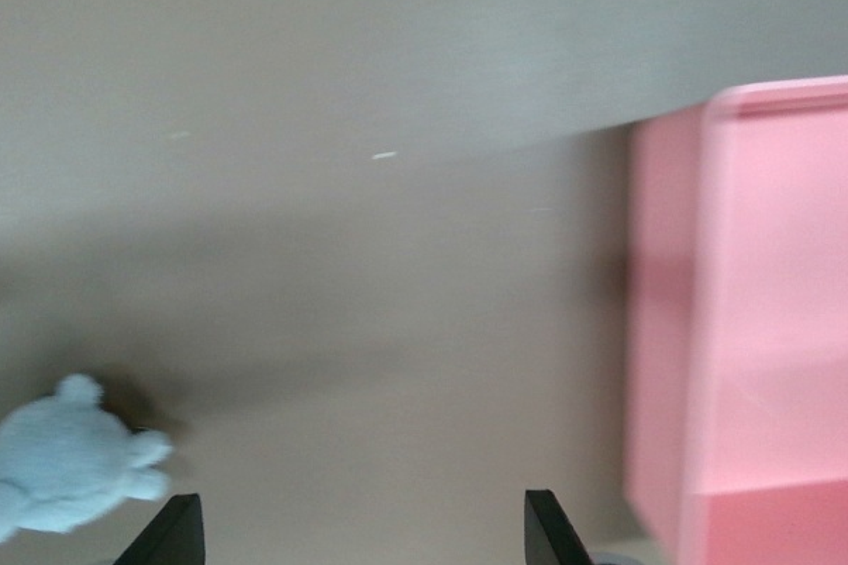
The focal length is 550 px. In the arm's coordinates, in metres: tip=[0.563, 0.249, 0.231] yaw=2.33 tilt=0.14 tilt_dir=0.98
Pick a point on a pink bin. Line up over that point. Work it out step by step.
Pink bin: pixel (737, 444)
Spot straight below the gripper: (371, 308)
Error right in the picture ≈ 0.290 m
Error up in the picture ≈ -0.120 m
Picture right, in the arm's axes = (cos(yaw), sin(yaw)) = (cos(2.33), sin(2.33)) = (-0.688, 0.725)
Picture up, in the arm's axes = (-sin(yaw), cos(yaw)) = (-0.725, -0.688)
Move = error right · picture right + error up · picture up = 0.290 · (-0.688, 0.725) + (-0.120) · (-0.725, -0.688) = (-0.113, 0.293) m
Target = tip + move = (0.563, 0.249) + (-0.113, 0.293) = (0.450, 0.542) m
Distance to move = √((-0.113)² + 0.293²) = 0.314 m
Lined up already (within 0.02 m)? 0.314 ≥ 0.02, so no
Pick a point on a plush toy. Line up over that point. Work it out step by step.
Plush toy: pixel (61, 462)
Spot straight below the gripper: (371, 308)
Error right in the picture ≈ -0.195 m
Error up in the picture ≈ -0.079 m
Picture right, in the arm's axes = (cos(yaw), sin(yaw)) = (cos(2.33), sin(2.33)) = (-0.688, 0.725)
Picture up, in the arm's axes = (-sin(yaw), cos(yaw)) = (-0.725, -0.688)
Move = error right · picture right + error up · picture up = -0.195 · (-0.688, 0.725) + (-0.079) · (-0.725, -0.688) = (0.191, -0.087) m
Target = tip + move = (0.563, 0.249) + (0.191, -0.087) = (0.754, 0.162) m
Distance to move = √(0.191² + (-0.087)²) = 0.210 m
Lined up already (within 0.02 m)? 0.210 ≥ 0.02, so no
